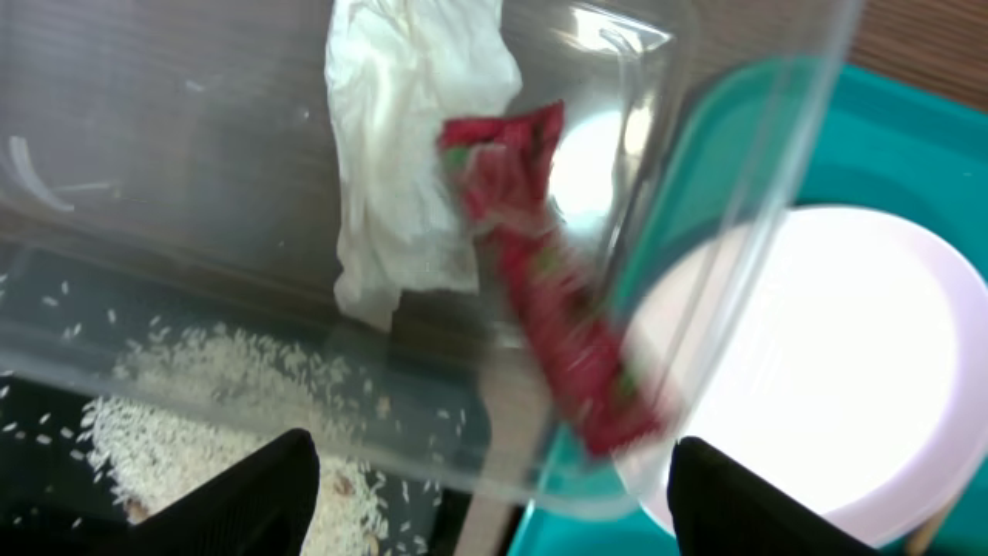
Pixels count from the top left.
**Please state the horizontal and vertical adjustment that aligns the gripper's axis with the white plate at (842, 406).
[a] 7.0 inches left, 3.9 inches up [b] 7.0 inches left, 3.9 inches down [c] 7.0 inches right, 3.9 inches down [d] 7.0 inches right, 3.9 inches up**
c

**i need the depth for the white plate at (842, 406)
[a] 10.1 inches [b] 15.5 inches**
a

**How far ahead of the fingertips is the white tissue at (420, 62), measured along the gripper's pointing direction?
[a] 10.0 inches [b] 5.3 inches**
b

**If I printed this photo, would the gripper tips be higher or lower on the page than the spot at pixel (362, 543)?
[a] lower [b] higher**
b

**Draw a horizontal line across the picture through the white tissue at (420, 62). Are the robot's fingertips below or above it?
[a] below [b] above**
a

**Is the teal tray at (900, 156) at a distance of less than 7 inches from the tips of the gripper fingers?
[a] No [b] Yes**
a

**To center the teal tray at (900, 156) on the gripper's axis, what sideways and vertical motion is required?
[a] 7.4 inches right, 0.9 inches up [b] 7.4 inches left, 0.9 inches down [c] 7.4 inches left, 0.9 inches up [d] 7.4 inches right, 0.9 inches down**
a

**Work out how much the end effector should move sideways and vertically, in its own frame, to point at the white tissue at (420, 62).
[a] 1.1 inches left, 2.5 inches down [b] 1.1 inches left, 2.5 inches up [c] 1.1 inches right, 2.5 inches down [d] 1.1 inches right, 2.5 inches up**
b

